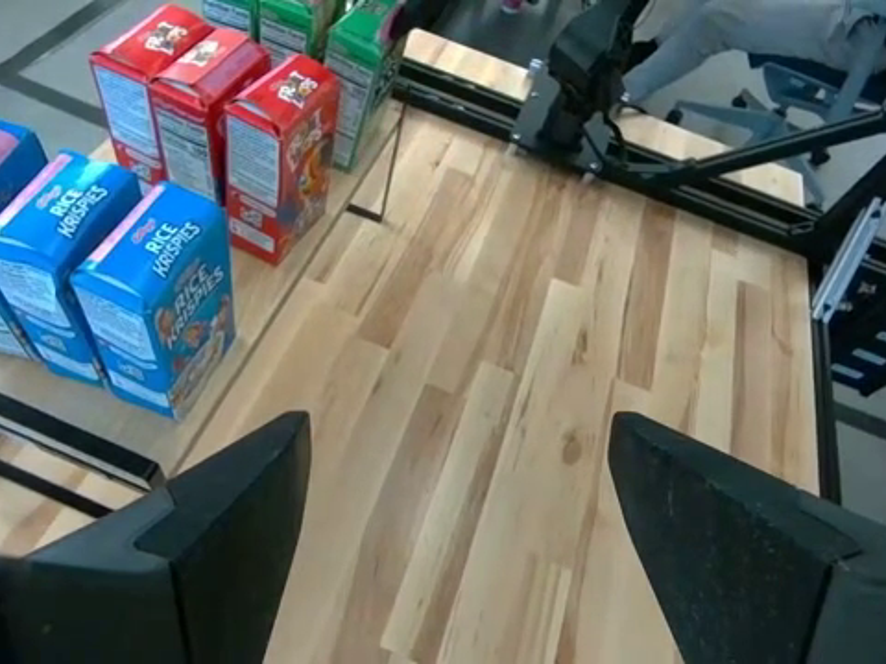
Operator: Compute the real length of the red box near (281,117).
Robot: Somewhere around 13.5 centimetres.
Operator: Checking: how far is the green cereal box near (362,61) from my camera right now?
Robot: 42.4 centimetres, roughly.
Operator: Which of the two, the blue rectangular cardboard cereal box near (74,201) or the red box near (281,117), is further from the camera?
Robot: That's the red box.
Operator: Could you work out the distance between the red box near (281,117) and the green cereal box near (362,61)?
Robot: Somewhere around 11.2 centimetres.
